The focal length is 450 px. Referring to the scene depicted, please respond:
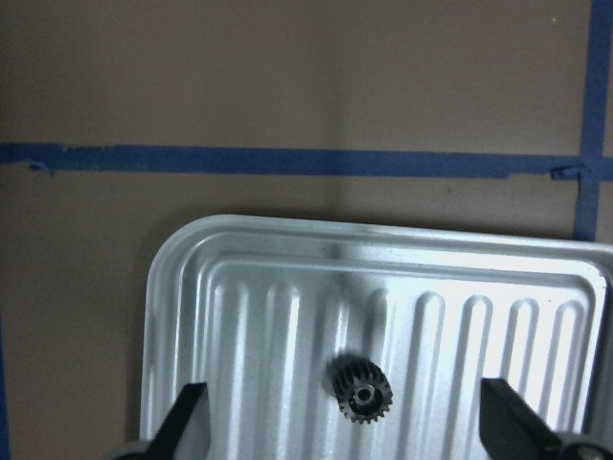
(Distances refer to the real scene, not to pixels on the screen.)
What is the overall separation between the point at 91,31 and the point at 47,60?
19mm

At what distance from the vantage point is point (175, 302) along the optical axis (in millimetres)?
168

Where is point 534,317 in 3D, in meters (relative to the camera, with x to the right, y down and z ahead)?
(0.094, 0.036, 0.183)

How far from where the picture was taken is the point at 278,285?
172 mm

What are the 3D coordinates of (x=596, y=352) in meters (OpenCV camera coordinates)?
(0.123, 0.052, 0.189)

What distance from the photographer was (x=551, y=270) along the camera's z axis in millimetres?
181

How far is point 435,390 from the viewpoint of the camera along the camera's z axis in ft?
0.597

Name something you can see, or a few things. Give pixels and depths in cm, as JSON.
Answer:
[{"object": "ribbed metal tray", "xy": [479, 278], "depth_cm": 17.8}, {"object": "small dark bearing gear", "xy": [364, 393], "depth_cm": 17.5}]

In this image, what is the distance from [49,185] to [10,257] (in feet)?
0.105

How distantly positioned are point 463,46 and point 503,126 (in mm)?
35

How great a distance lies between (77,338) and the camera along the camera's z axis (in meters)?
0.176

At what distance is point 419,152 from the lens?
0.174 meters

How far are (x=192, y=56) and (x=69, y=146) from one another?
2.21 inches

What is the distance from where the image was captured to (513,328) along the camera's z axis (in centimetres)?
18.3

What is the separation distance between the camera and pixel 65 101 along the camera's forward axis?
0.162 m
